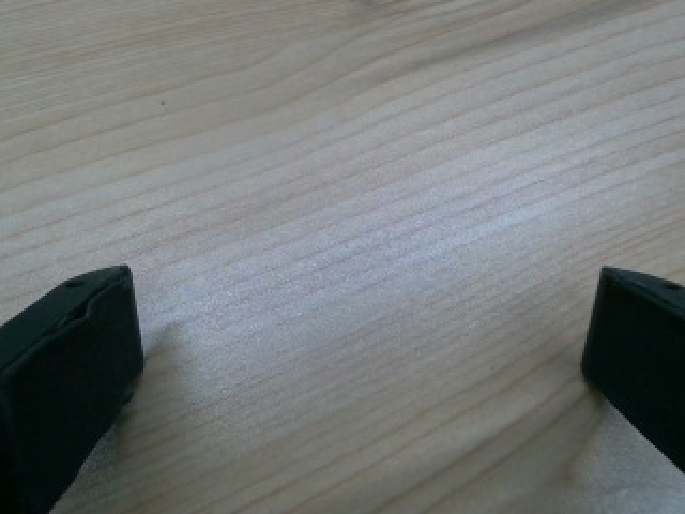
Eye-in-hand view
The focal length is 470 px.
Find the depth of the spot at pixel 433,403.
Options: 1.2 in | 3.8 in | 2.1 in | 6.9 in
3.8 in
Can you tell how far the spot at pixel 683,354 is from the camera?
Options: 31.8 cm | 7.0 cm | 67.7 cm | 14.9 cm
7.0 cm
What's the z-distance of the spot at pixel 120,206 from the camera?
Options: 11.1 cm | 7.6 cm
11.1 cm
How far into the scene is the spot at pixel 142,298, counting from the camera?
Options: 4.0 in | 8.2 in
4.0 in
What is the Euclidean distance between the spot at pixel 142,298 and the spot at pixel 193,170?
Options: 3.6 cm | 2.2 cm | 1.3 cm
3.6 cm
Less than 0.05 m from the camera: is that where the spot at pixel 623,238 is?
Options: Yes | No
No
